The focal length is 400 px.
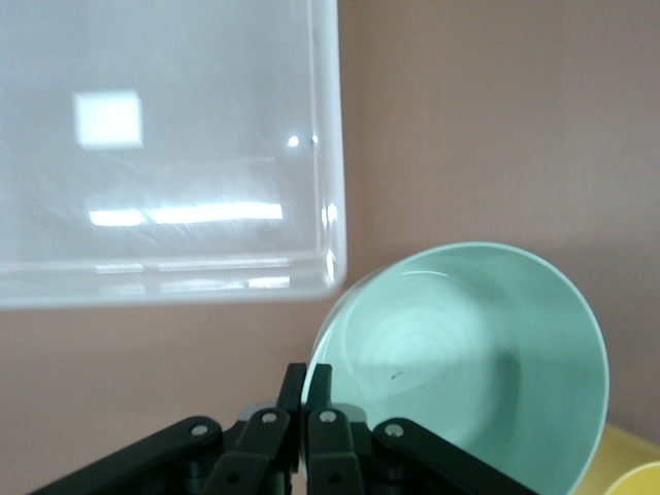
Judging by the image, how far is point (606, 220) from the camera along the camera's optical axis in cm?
28.5

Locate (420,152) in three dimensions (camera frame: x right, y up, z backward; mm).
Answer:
(62, 71, -284)

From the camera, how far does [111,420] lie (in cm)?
28.9

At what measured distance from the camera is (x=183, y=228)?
0.29 m

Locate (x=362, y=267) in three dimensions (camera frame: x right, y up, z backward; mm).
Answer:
(21, -11, -286)

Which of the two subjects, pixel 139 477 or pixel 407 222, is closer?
pixel 139 477

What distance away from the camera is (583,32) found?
281mm

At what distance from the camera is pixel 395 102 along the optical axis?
0.928ft

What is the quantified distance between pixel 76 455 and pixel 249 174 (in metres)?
0.24

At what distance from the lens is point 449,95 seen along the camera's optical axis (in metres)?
0.28

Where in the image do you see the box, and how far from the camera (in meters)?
(166, 155), 0.284 meters

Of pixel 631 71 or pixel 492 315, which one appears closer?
pixel 492 315

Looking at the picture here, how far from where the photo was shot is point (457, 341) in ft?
0.63

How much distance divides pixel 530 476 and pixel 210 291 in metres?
0.22

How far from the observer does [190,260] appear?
287mm

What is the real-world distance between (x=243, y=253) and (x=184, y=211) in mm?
52

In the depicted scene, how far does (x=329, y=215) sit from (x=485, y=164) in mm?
117

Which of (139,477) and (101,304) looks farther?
(101,304)

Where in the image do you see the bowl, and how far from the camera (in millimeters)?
(474, 361), 193 millimeters
